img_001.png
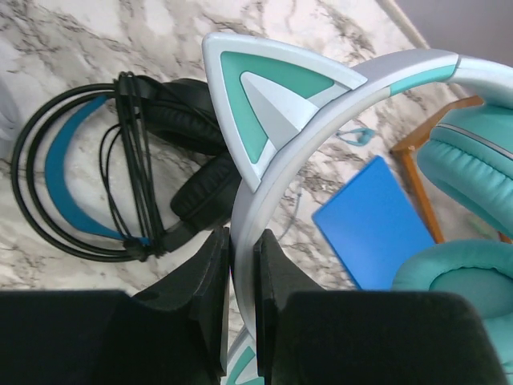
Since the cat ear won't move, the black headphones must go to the right in the image to meet it.
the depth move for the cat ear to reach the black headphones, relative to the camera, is farther
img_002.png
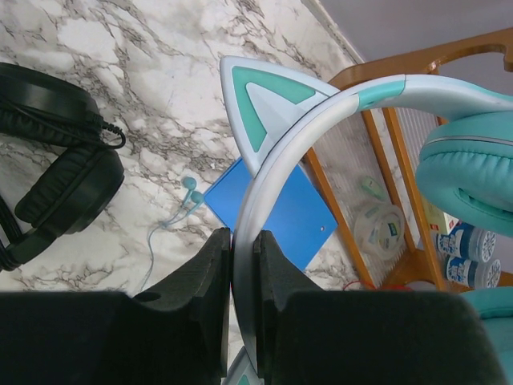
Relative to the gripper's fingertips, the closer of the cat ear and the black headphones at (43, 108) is the cat ear.
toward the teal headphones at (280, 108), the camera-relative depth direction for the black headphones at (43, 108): closer
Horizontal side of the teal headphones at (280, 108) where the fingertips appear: left
